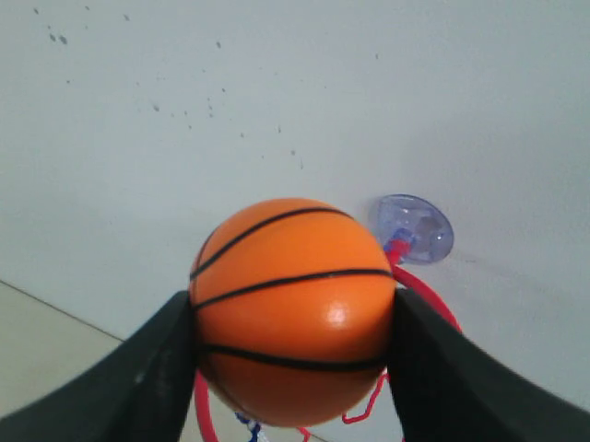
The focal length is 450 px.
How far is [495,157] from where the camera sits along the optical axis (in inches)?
7.27

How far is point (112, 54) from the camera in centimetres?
25.8

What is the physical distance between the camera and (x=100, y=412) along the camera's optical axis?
0.070 meters

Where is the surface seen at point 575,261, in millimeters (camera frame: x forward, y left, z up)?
(194, -119, -25)

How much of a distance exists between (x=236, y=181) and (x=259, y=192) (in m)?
0.016

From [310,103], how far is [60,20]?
162mm

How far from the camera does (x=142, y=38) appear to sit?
0.788 feet

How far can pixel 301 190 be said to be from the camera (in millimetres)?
247

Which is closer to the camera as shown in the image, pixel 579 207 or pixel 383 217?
pixel 579 207

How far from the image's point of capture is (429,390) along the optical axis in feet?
0.298

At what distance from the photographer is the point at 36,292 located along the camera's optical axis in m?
0.555

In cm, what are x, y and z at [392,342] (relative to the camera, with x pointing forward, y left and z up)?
(11.2, -2.4, -3.4)

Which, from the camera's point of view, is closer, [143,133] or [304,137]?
[304,137]

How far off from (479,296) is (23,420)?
0.209 m

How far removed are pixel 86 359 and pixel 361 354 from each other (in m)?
0.458

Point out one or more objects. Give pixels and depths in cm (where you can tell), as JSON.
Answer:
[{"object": "orange ball", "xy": [293, 308], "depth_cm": 10.0}, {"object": "clear suction cup", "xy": [411, 228]}]

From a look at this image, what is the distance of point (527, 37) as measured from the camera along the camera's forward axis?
15.5 centimetres

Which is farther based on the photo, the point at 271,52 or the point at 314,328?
the point at 271,52
